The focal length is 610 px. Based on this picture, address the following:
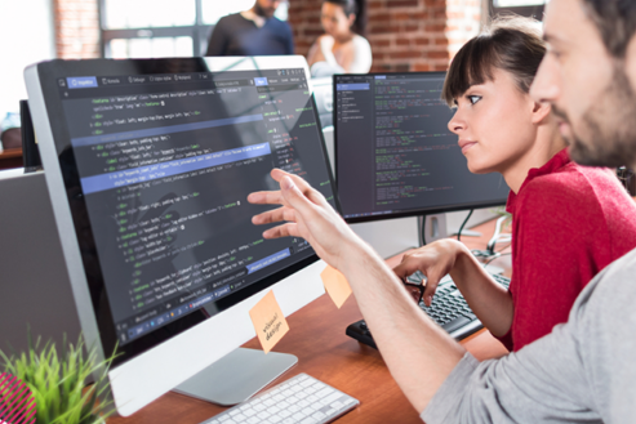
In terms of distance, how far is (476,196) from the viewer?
1460 mm

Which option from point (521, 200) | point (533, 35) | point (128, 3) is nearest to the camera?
point (521, 200)

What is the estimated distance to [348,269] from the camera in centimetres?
79

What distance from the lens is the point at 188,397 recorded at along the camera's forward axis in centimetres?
88

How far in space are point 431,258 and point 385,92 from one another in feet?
1.38

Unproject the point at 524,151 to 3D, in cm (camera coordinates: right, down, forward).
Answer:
(35, -10, 103)

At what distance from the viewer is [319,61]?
406 cm

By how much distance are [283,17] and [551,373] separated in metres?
5.46

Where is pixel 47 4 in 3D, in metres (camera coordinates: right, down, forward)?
(-2.78, -2.14, 6.32)

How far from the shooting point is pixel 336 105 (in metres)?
1.29

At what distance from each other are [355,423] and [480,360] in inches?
11.2

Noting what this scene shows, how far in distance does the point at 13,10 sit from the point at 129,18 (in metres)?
1.07

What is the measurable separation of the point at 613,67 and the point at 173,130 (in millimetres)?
526

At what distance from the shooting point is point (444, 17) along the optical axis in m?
4.03

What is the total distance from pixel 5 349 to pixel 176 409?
0.26m

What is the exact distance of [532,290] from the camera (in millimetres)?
806

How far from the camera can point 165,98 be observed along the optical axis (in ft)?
2.60

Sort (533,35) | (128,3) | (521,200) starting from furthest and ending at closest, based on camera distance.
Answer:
(128,3) > (533,35) > (521,200)

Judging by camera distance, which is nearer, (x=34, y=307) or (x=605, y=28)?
(x=605, y=28)

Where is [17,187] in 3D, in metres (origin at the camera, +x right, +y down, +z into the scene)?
(-0.43, -0.04, 0.89)

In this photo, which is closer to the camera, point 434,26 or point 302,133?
point 302,133

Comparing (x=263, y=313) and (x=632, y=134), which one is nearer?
(x=632, y=134)

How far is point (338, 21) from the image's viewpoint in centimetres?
393
